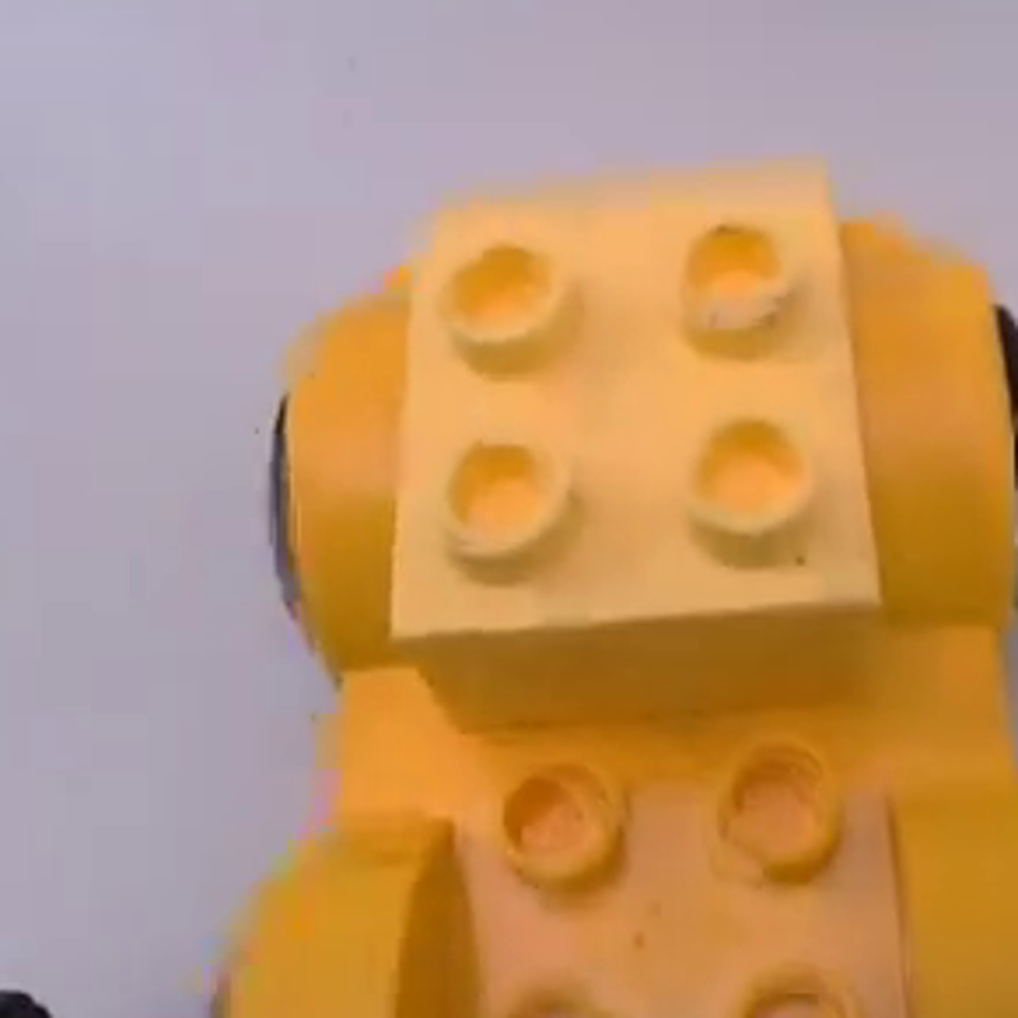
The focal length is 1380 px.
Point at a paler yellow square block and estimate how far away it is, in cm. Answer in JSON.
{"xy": [638, 425], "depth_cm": 9.4}
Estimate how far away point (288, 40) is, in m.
0.170
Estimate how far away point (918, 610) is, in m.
0.103
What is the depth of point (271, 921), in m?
0.090
